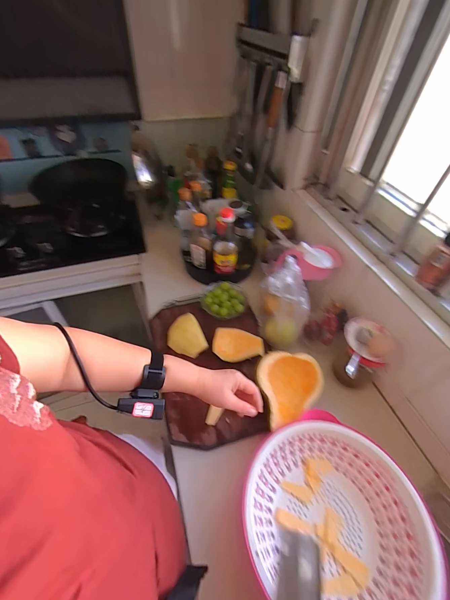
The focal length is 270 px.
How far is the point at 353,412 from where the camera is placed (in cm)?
65.2

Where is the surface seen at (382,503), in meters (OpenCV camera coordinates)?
(0.287, 0.371, 0.485)

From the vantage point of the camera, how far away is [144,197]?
0.996 meters

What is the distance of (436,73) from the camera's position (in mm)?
454

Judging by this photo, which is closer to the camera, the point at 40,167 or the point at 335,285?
the point at 335,285

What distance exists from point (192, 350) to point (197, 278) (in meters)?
0.296

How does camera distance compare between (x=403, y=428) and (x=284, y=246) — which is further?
(x=284, y=246)

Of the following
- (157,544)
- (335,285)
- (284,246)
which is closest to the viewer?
(157,544)

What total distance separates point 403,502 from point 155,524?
420 millimetres

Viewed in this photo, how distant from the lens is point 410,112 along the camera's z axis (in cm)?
49.8

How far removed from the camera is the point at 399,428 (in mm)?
596

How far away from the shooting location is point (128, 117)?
1044 mm

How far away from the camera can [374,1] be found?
542 millimetres

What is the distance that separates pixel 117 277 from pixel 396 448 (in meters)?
0.964

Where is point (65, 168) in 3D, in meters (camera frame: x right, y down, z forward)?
(-0.644, -0.530, 1.070)

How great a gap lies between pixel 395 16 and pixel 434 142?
23.6 cm

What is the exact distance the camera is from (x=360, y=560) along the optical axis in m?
0.443

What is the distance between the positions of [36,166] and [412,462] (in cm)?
151.5

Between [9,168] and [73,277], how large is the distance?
51.6 centimetres

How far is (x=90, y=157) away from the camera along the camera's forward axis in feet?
3.570

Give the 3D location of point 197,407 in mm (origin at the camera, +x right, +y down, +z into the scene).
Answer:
(-62, 244, 600)

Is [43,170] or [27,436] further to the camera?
[43,170]

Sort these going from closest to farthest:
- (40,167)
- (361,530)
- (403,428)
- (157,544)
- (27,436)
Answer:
(27,436) < (157,544) < (361,530) < (403,428) < (40,167)
